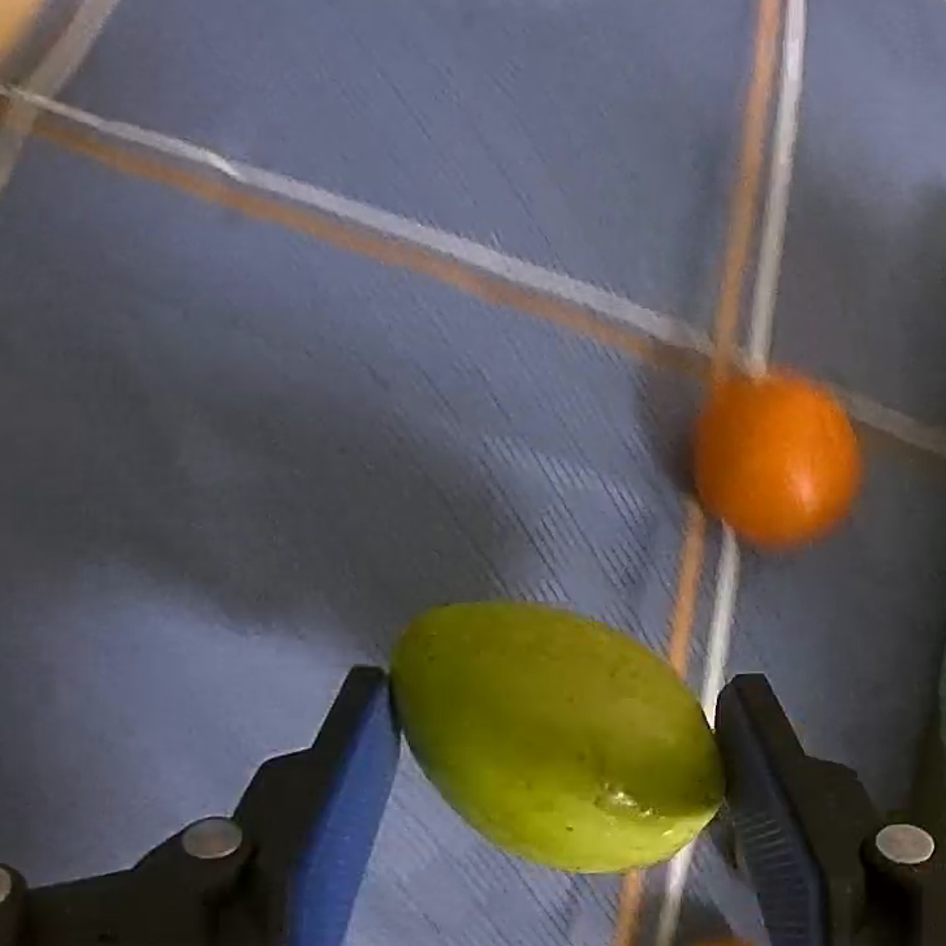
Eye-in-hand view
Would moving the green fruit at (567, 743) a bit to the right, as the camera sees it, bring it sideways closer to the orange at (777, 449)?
yes
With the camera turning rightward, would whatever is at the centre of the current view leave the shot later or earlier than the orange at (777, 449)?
earlier
